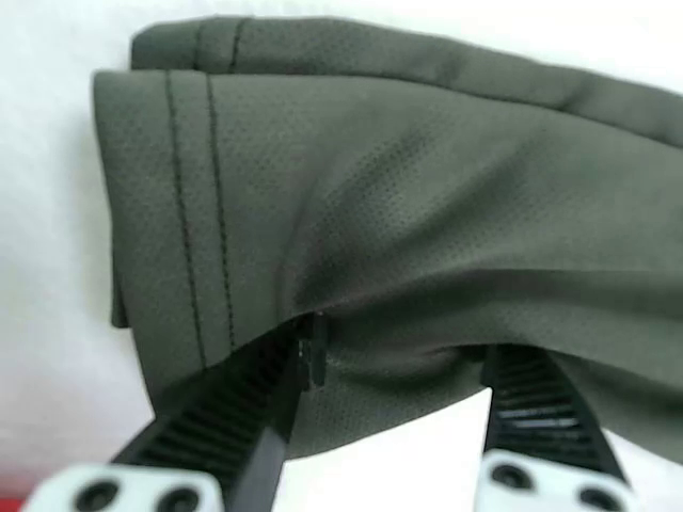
> How far is the grey shirt at (406, 192) to the spot at pixel (390, 370)?
48 mm.
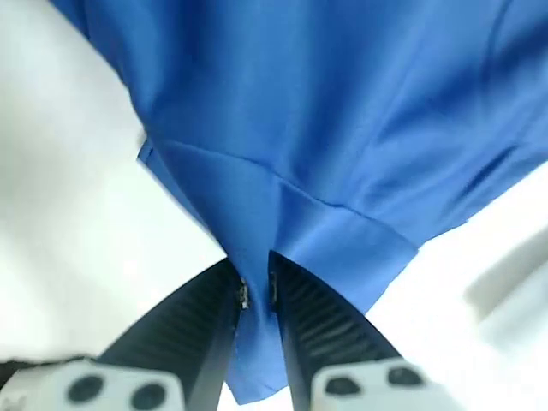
> How far is the spot at pixel (101, 145) to the spot at pixel (65, 23)?
48 mm.
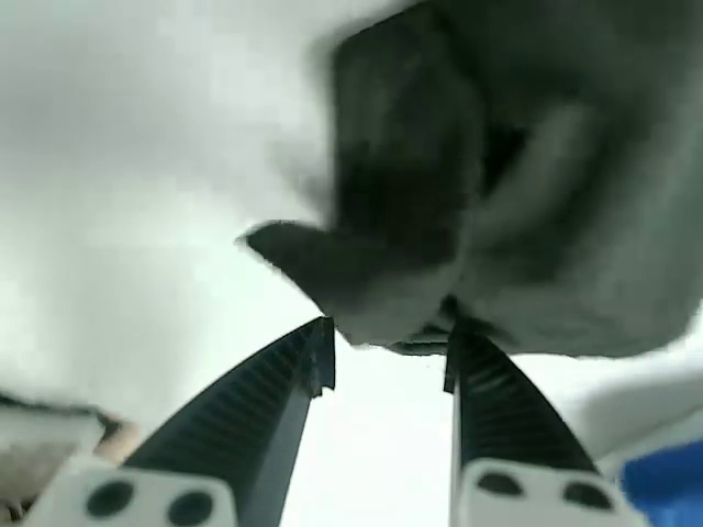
> How far is the spot at pixel (366, 374) to the spot at pixel (55, 304)?
126 mm.
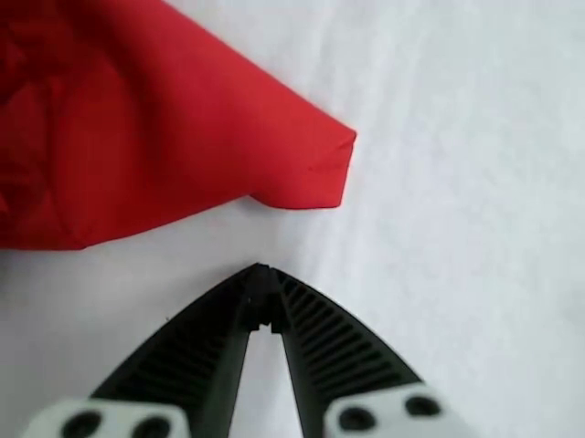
> How far is the red shirt at (137, 137) to the spot at pixel (168, 366)?
64 mm.
